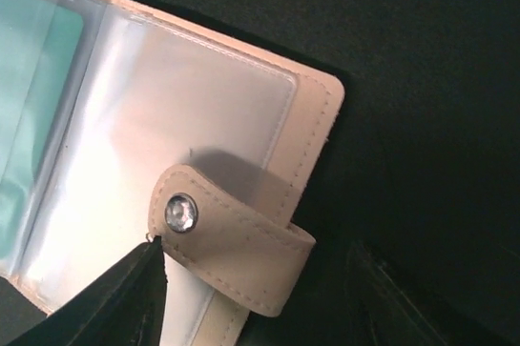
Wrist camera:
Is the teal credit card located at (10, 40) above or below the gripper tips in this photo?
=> Above.
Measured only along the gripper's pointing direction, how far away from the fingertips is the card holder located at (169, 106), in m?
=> 0.028 m.
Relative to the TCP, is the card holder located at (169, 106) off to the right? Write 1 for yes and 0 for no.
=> 0
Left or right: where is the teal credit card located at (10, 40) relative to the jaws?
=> Left.
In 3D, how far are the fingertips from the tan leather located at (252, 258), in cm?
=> 0.5 cm.
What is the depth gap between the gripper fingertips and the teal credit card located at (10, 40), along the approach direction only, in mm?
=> 42 mm.
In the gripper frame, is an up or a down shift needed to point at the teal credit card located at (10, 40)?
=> Up.
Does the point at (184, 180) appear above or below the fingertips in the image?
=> Above.
